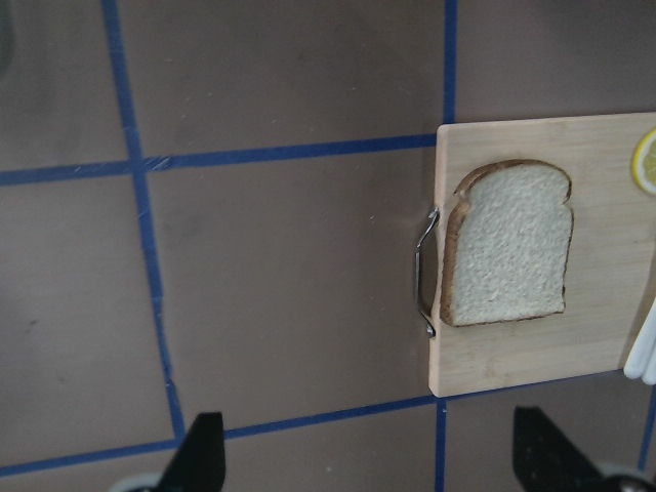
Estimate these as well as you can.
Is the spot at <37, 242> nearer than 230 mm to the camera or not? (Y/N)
N

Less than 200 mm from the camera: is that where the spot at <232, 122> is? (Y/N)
N

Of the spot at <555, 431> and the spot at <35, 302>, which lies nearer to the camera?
the spot at <555, 431>

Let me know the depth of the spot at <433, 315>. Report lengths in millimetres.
415 mm

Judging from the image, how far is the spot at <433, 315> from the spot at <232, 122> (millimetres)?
230 mm

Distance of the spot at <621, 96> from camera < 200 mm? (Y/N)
N

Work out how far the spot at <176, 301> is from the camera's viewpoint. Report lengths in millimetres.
375 mm

